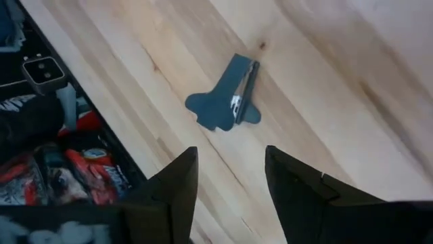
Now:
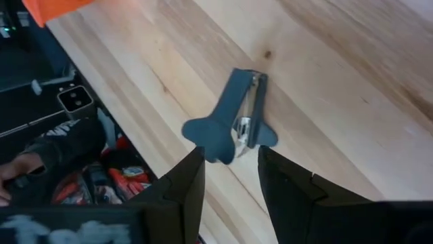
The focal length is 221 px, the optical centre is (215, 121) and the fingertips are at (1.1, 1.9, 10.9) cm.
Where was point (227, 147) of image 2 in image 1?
[226, 119]
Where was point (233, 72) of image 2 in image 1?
[234, 57]
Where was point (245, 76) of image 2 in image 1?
[245, 61]
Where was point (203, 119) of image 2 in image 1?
[205, 94]
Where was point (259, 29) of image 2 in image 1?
[258, 24]
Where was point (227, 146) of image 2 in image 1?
[226, 118]
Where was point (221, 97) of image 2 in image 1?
[222, 76]
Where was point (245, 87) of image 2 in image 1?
[245, 70]
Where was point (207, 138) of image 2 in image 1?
[209, 110]
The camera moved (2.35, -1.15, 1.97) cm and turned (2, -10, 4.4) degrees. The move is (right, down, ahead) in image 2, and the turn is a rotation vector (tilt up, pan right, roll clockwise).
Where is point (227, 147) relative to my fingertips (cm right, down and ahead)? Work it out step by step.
Match in image 1: (226, 119)
Lens distortion: small
With the camera's turn undone = (226, 119) rotated by (-2, 10, -4.4) degrees = (265, 124)
Shift in x = 265 - 227 = 38 px
Pixels from centre = 265 - 215 = 50 px
Depth = (focal length * move right - pixels from centre * move ahead) / shift = (221 * 2.35 - 50 * 1.97) / 38 = (519.35 - 98.5) / 38 = 420.85 / 38 = 11.1 cm
Right of the camera = (x - centre x) * depth / focal length = (227 - 215) * 11.1 / 221 = 0.6 cm
Down from the camera = (y - centre y) * depth / focal length = (147 - 121) * 11.1 / 221 = 1.3 cm
From the fingertips = (right, down, depth) - fingertips = (0.6, 1.3, 11.1) - (1.1, 1.9, 10.9) = (-0.5, -0.6, 0.2) cm
Between the fingers? yes
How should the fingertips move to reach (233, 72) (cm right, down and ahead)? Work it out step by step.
Match in image 1: (234, 57)
Lens distortion: small
With the camera's turn undone = (234, 57) rotated by (-2, 10, -4.4) degrees = (269, 61)
Shift in x = 269 - 233 = 36 px
Pixels from centre = 269 - 215 = 54 px
Depth = (focal length * move right - pixels from centre * move ahead) / shift = (221 * 2.35 - 54 * 1.97) / 36 = (519.35 - 106.38) / 36 = 412.97 / 36 = 11.5 cm
Right of the camera = (x - centre x) * depth / focal length = (233 - 215) * 11.5 / 221 = 0.9 cm
Down from the camera = (y - centre y) * depth / focal length = (72 - 121) * 11.5 / 221 = -2.5 cm
From the fingertips = (right, down, depth) - fingertips = (0.9, -2.5, 11.5) - (1.1, 1.9, 10.9) = (-0.2, -4.4, 0.6) cm
Between the fingers? no
